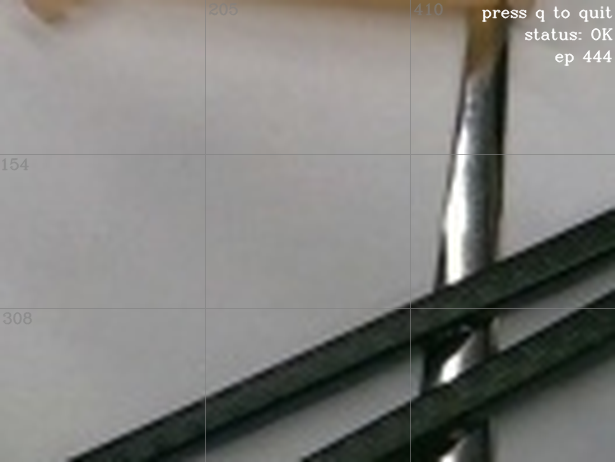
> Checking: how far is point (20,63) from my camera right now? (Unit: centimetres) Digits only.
15.3
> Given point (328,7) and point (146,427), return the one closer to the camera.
point (146,427)
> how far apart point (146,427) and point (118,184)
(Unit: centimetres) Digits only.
3.7
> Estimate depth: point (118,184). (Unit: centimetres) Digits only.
14.2
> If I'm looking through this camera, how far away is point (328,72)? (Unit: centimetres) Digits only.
15.6
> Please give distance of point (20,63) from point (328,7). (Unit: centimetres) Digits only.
5.0
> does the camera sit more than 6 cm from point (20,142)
yes
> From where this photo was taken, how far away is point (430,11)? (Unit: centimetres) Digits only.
16.4
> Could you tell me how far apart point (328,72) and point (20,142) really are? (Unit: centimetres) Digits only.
4.7
